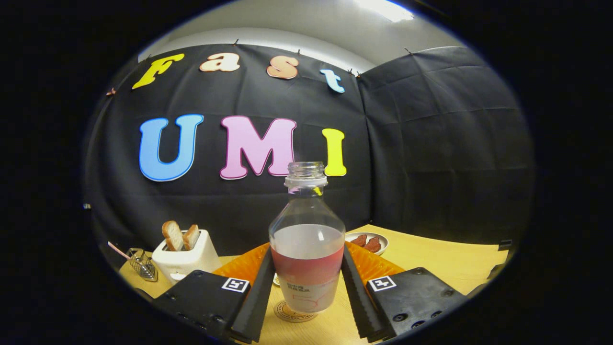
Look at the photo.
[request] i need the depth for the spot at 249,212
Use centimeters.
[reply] 54.8 centimeters.
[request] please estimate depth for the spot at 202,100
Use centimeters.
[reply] It's roughly 44.8 centimeters from the lens.
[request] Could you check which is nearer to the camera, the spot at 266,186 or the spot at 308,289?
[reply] That's the spot at 308,289.
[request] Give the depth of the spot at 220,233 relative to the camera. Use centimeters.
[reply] Maybe 47.5 centimeters.
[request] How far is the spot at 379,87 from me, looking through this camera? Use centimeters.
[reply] It's about 94.6 centimeters away.
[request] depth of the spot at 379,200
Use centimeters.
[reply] About 99.5 centimeters.
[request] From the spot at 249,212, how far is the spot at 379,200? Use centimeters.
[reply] ~82.9 centimeters
